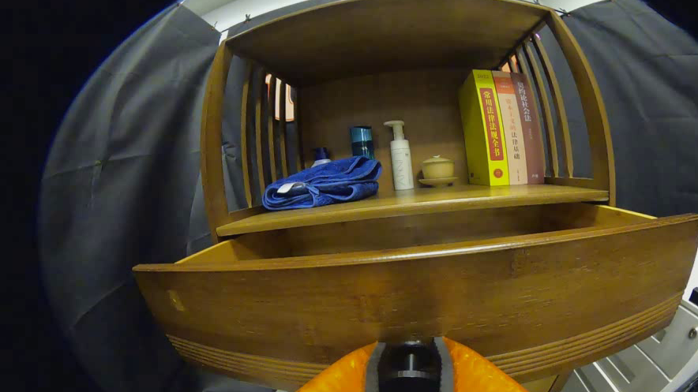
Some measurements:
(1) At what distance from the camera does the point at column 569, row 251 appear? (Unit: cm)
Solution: About 9.5 centimeters.
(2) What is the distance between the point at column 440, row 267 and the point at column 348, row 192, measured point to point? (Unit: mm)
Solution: Around 363 millimeters.
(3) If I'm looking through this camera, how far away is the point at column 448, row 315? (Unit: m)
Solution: Roughly 0.113 meters.
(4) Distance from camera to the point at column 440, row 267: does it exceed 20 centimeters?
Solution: Nope
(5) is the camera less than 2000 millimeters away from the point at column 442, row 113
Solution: Yep
